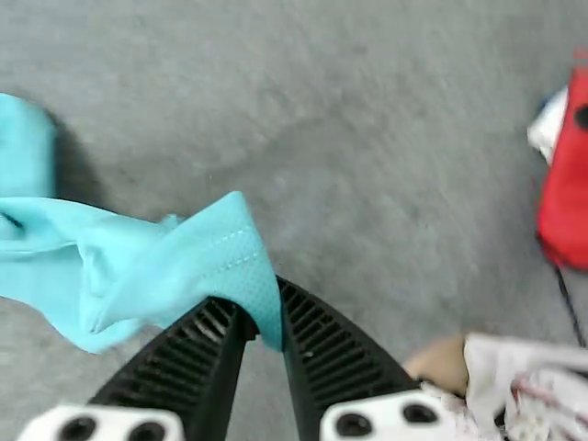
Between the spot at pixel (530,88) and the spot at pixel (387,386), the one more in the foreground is the spot at pixel (387,386).
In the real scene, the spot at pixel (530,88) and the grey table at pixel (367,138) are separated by 152mm, point to point.
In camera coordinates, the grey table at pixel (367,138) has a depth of 349mm.
